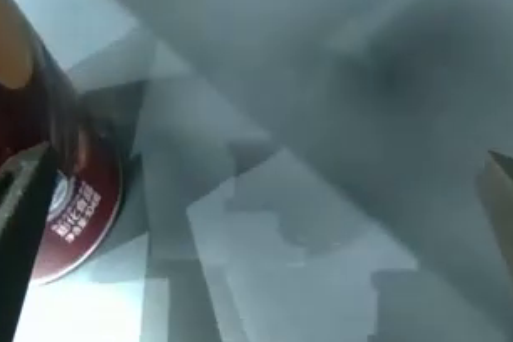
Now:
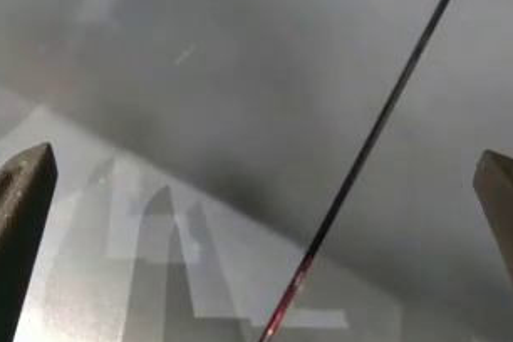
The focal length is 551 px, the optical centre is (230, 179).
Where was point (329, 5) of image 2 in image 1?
out of view
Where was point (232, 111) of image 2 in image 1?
hidden
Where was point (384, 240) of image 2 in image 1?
out of view
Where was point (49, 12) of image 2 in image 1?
[303, 34]
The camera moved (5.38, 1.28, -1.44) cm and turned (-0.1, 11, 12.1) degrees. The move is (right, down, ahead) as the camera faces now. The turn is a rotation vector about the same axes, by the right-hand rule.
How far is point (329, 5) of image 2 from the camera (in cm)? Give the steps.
In image 1: out of view, so can't triangulate
Depth by eye ≈ 25.2 cm
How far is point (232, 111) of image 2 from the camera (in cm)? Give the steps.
In image 1: hidden, so can't triangulate
Depth by eye ≈ 22.6 cm
